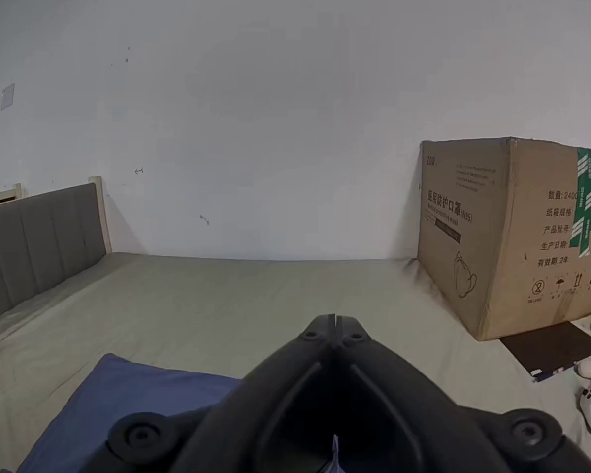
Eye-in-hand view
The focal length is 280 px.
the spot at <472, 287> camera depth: 62.6 centimeters
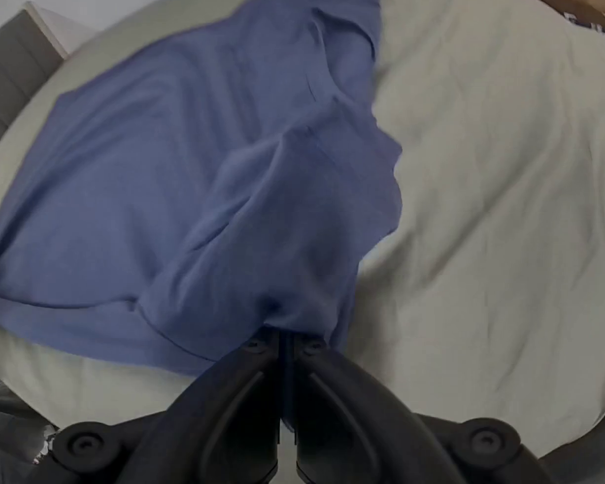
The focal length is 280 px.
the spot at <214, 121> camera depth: 20.9 centimeters
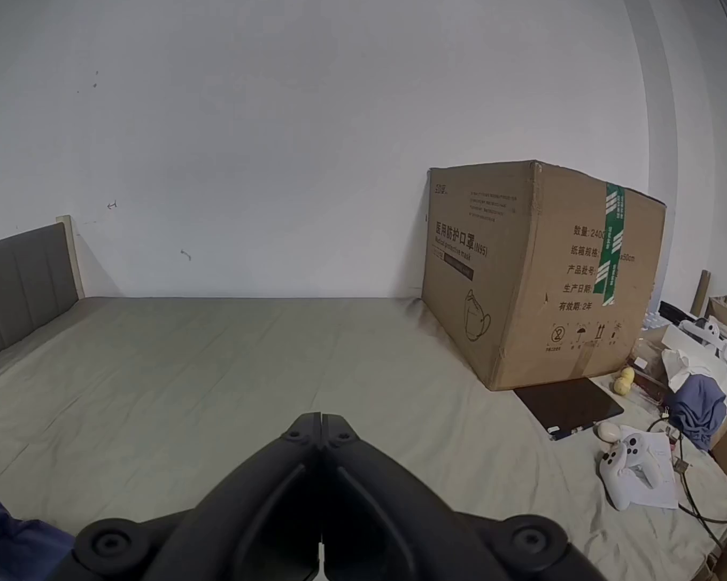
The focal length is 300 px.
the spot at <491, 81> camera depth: 95.1 centimeters
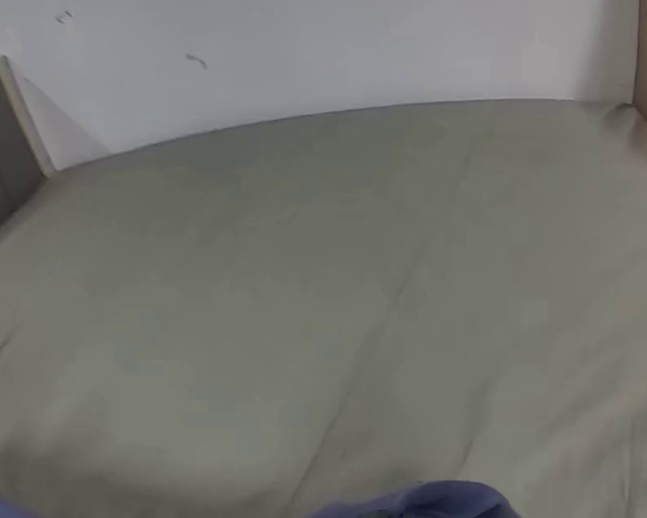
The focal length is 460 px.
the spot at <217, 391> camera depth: 38.9 centimeters
